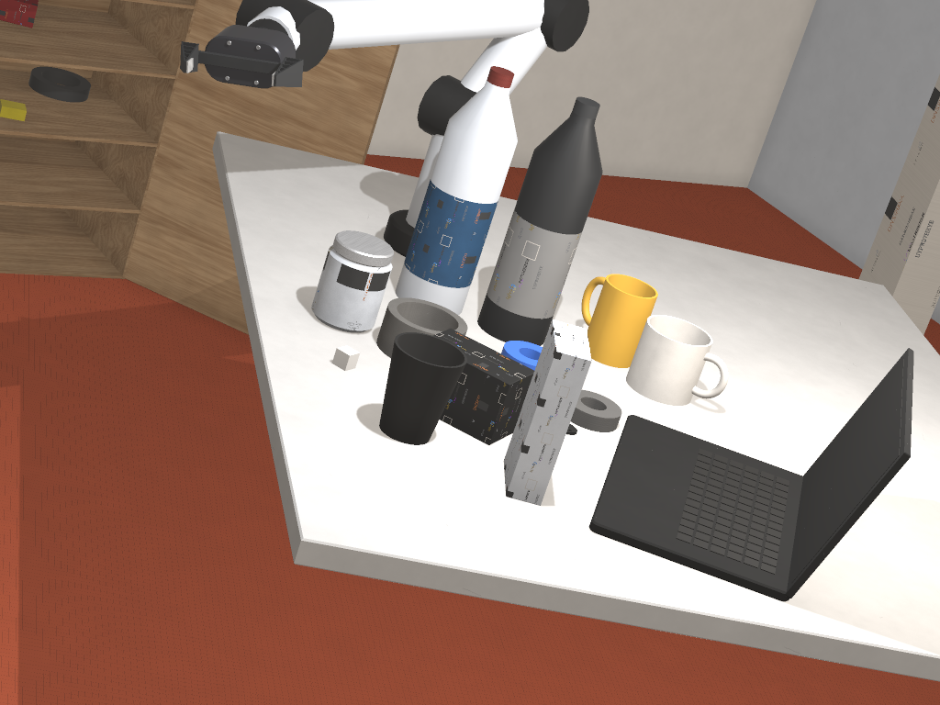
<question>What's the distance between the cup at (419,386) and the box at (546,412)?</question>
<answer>roughly 0.5 ft</answer>
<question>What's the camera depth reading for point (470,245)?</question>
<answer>roughly 9.5 ft</answer>
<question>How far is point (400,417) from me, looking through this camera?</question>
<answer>roughly 8.4 ft</answer>
